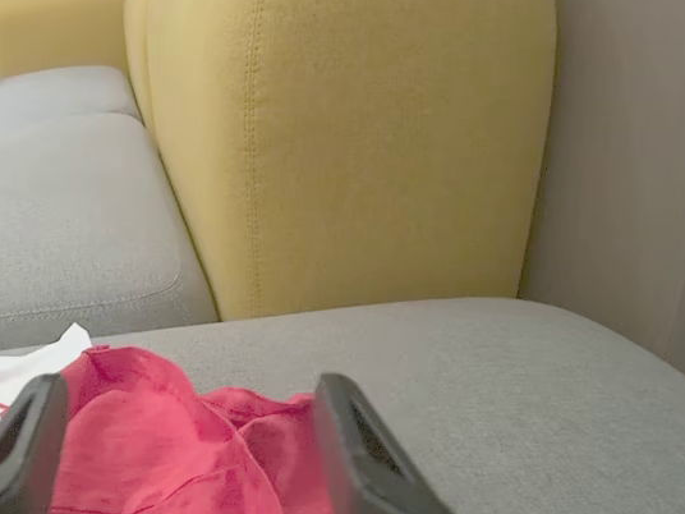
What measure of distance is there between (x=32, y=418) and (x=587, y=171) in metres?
0.608

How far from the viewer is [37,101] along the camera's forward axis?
176.0cm

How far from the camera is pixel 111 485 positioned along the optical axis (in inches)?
9.79

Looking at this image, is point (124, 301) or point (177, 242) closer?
point (124, 301)

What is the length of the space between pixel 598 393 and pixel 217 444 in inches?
9.81

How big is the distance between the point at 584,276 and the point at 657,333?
3.47 inches

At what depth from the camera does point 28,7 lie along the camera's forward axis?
2.475 m

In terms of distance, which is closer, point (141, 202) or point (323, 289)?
point (323, 289)

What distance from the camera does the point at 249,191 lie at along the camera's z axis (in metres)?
0.593

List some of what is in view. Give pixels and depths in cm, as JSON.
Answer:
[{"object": "yellow backrest", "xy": [350, 87], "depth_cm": 56.7}]

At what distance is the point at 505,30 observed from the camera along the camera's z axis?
0.594m

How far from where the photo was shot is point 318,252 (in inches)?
24.23

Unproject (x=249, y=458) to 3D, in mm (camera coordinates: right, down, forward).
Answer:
(-36, 83, 253)

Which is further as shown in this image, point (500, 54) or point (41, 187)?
point (41, 187)

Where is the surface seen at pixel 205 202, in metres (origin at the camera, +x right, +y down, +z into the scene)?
(-0.148, -0.060, 0.688)

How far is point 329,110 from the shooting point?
56.9 centimetres

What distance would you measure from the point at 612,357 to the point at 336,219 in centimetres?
25.1

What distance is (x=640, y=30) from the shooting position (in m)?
0.563
